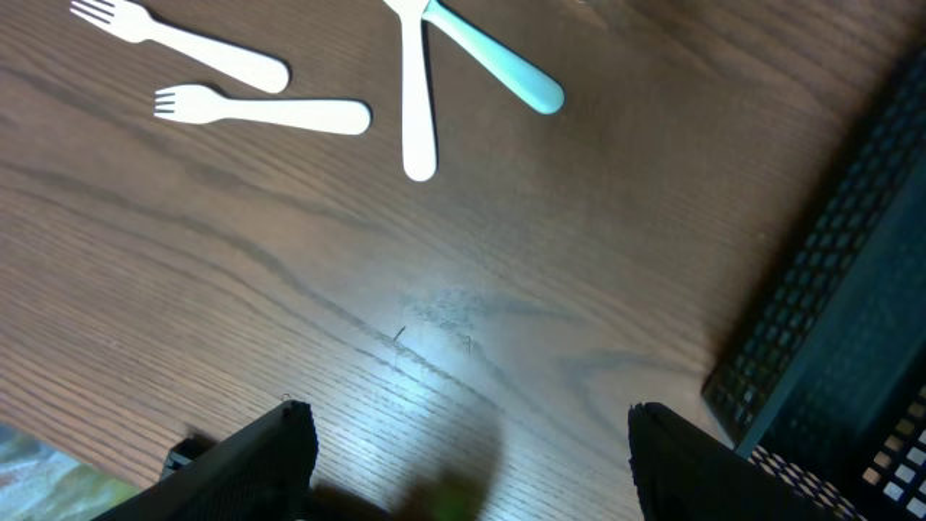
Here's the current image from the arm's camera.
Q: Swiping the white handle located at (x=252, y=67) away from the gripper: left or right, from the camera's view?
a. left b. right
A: a
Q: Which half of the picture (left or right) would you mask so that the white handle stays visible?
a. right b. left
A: a
